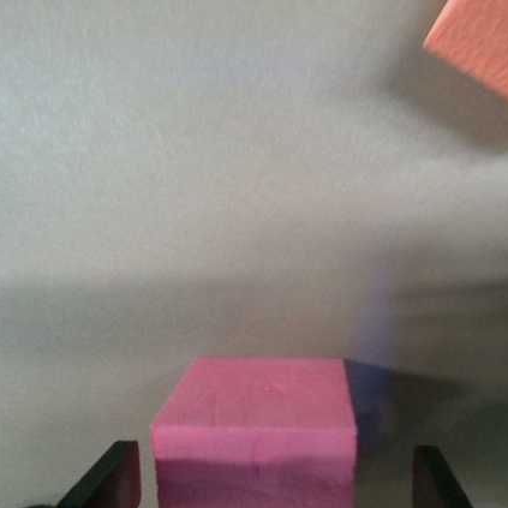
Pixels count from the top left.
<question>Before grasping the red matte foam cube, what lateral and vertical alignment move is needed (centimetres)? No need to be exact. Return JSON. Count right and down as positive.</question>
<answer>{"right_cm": 0, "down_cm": -2}</answer>
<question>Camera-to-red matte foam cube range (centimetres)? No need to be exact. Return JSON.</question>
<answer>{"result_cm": 13}</answer>
